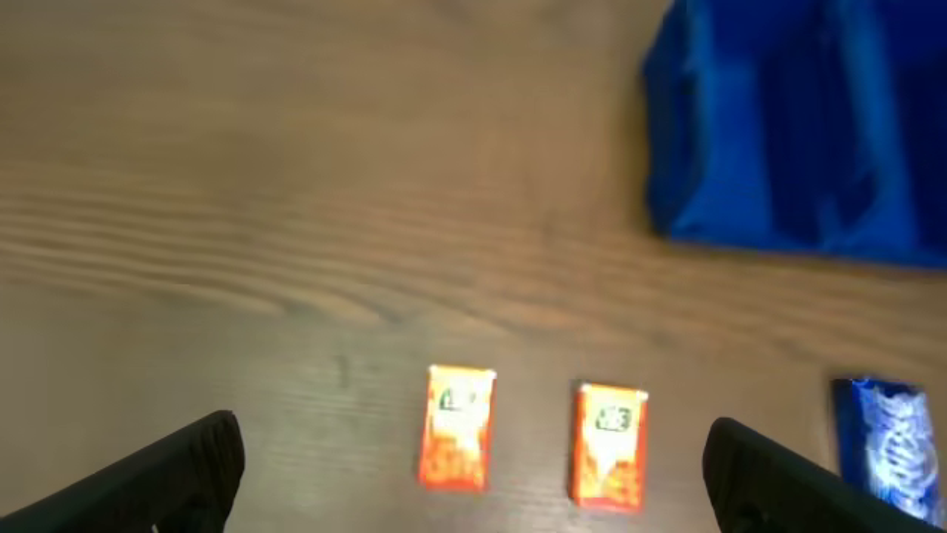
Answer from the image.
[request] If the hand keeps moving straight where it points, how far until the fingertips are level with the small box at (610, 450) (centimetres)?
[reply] 12.1
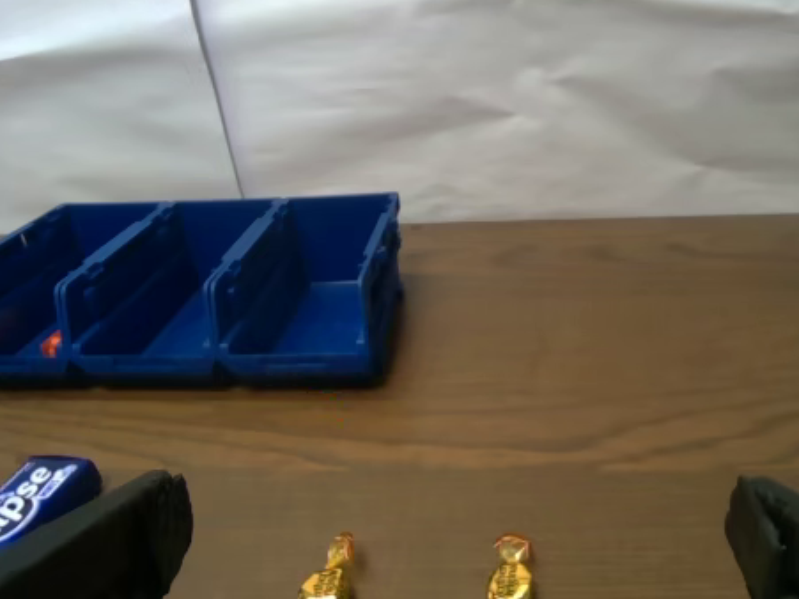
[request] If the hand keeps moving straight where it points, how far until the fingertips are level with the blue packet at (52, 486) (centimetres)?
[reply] 13.5
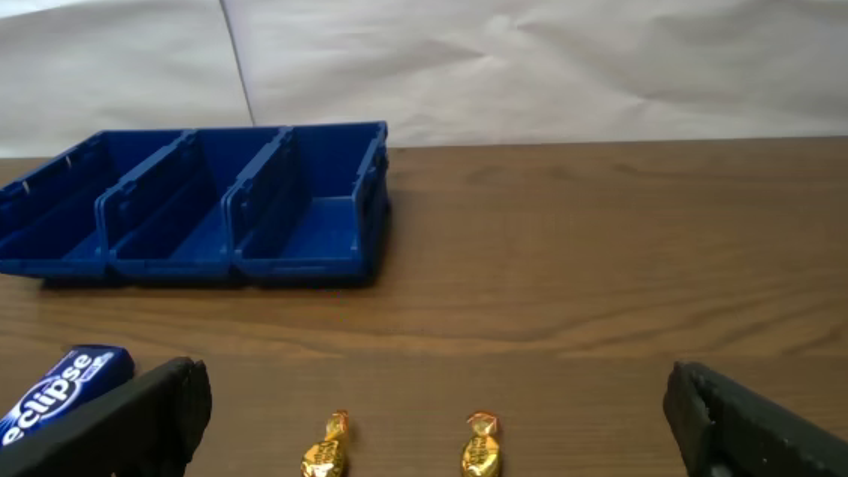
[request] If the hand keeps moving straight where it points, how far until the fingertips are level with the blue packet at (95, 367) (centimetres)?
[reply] 13.8
